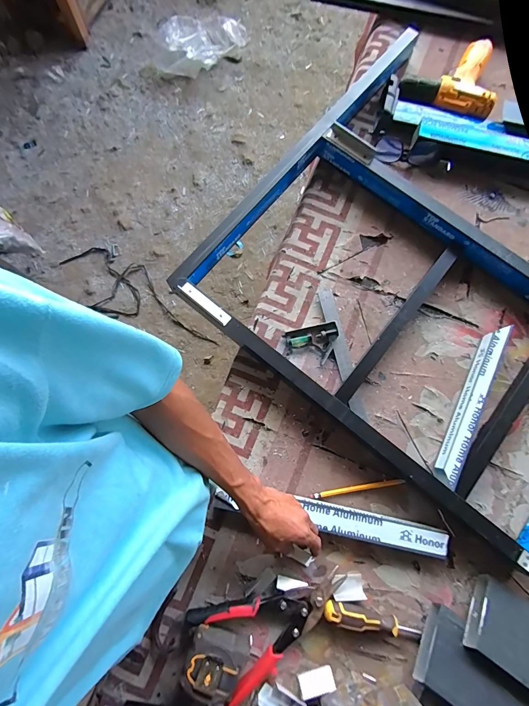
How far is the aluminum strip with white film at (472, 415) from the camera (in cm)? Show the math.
Opposite edges: (500, 328), (443, 484)
True size parallel to the image plane ≈ 27.8 cm
Size in pixels = √((500 - 443)² + (484 - 328)²) = 166 px
Focal length ≈ 340 px
Distance from the camera = focal length · true size / size in pixels = 340 · 27.8 / 166 = 56.9 cm
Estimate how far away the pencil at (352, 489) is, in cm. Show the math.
Opposite edges: (311, 497), (403, 480)
True size parallel to the image plane ≈ 15.3 cm
Size in pixels = √((403 - 311)² + (497 - 480)²) = 94 px
Distance from the camera = focal length · true size / size in pixels = 340 · 15.3 / 94 = 55.3 cm
